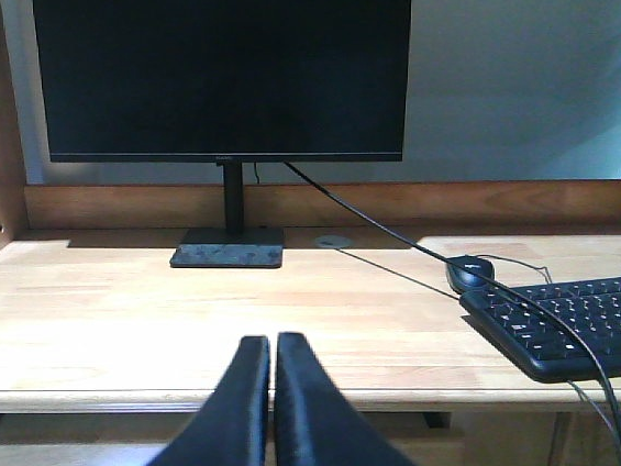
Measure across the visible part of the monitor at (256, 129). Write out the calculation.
Actual span ≈ 54.9 cm
Endpoints: (47, 129), (403, 129)
Span in pixels = 403 - 47 = 356 px
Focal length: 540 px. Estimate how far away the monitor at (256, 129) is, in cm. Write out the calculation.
Depth = focal length × actual span / span in pixels = 540 × 54.9 / 356 = 83.3 cm
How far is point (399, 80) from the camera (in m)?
0.834
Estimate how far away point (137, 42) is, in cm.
80.7
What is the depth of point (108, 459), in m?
0.576
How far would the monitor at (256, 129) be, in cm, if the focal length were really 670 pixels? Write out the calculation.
Depth = focal length × actual span / span in pixels = 670 × 54.9 / 356 = 103.3 cm
